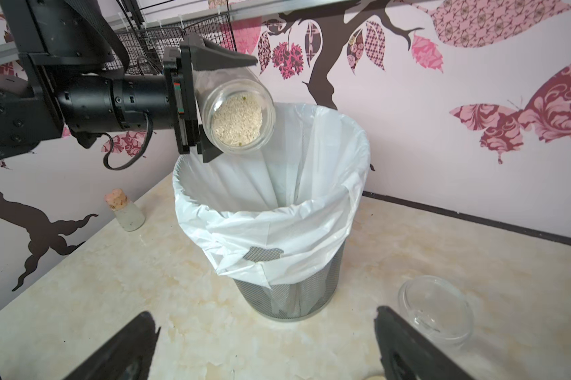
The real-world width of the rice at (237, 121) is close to 5.5 centimeters.
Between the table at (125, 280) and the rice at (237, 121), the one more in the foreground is the rice.
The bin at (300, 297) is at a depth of 35.2 centimeters.
